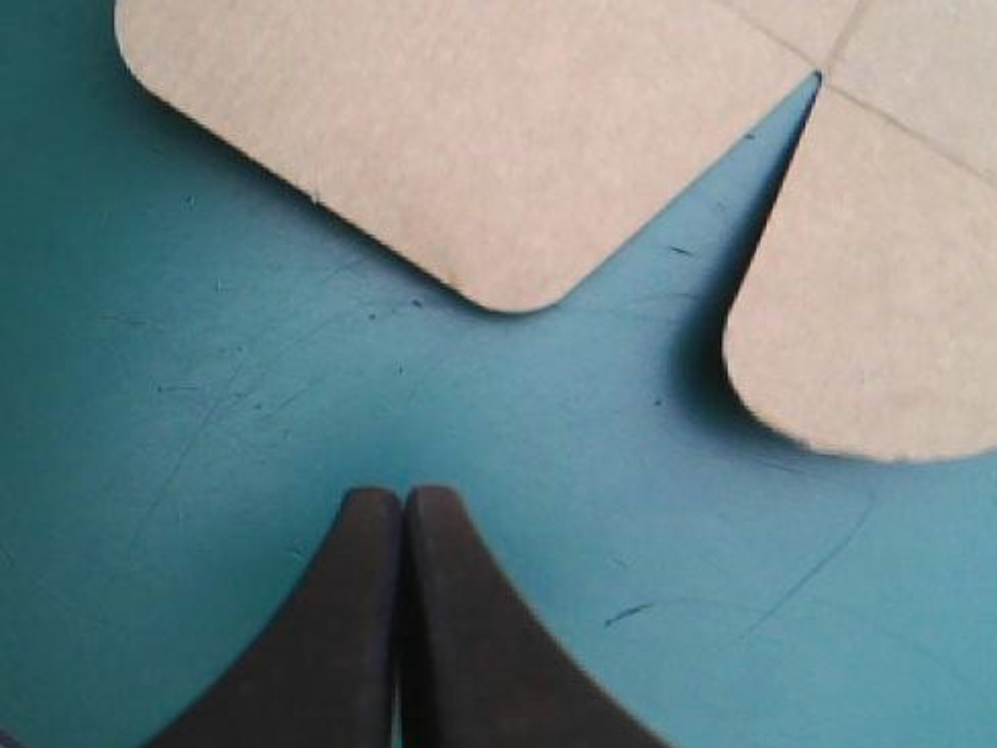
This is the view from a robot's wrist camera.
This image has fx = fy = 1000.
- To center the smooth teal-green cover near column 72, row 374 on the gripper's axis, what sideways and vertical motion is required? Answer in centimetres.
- 8.0 cm to the left and 3.3 cm down
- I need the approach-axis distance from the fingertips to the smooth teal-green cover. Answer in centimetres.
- 12.2 cm
